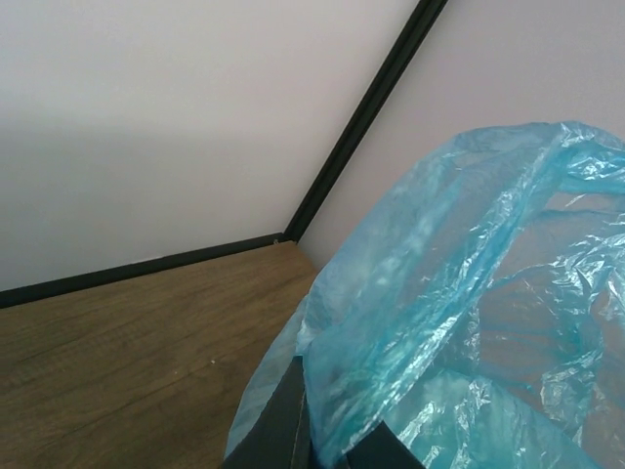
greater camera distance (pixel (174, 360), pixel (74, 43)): Pixel (174, 360).
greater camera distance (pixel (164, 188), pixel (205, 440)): Pixel (164, 188).
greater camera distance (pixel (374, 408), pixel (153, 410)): Pixel (153, 410).
